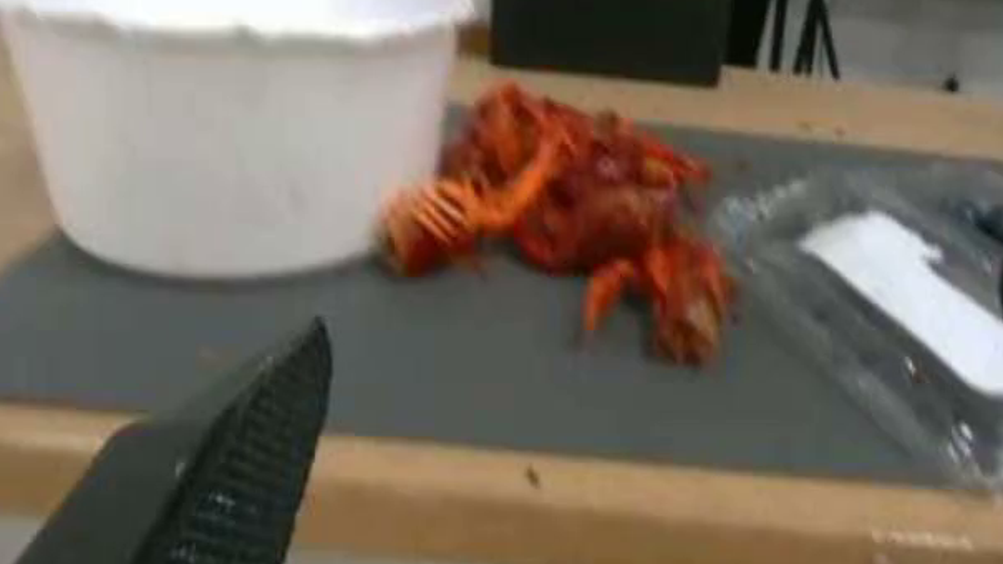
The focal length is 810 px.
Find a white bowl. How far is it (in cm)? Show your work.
Pixel: (227, 106)
Edge pixels: (25, 111), (443, 111)
Span in the image = 443 - 25 = 418 px
True span ≈ 18.3 cm
Depth = focal length · true span / span in the image = 810 · 18.3 / 418 = 35.5 cm
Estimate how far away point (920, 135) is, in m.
0.715
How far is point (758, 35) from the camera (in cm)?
238.6
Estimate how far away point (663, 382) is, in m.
0.330
